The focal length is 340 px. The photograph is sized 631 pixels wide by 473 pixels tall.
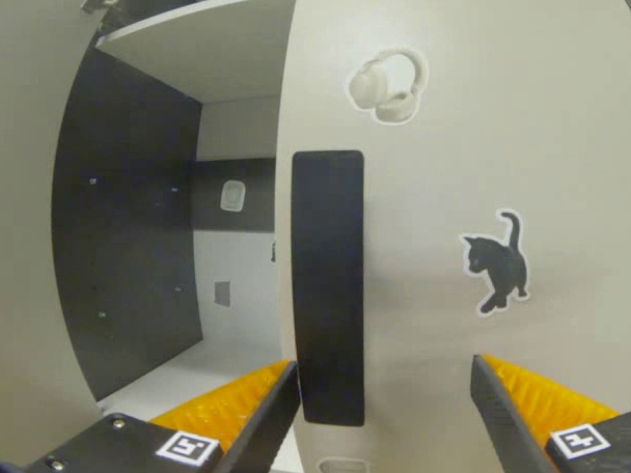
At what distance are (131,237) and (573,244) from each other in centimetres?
42.9

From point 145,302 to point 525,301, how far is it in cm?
41.3

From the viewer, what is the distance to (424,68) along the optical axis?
0.147 meters

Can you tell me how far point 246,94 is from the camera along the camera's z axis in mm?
466

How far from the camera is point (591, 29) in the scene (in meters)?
0.115

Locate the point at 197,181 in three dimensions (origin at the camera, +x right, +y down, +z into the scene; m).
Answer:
(-0.188, -0.095, 0.493)

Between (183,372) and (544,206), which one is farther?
(183,372)

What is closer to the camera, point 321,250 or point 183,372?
point 321,250

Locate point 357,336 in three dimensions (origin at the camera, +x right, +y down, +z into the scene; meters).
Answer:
(0.016, 0.048, 0.133)

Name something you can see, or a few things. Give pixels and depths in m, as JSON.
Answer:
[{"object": "shelves", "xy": [212, 42], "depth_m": 0.284}]

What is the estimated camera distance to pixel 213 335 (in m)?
0.502

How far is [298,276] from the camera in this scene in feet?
0.446

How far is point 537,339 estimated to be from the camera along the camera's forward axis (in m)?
0.145

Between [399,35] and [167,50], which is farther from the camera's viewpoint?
[167,50]

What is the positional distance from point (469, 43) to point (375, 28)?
2.14 inches

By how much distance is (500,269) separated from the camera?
0.485 feet

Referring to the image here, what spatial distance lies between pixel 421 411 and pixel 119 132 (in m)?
0.416

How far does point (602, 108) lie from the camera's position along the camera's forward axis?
4.82 inches
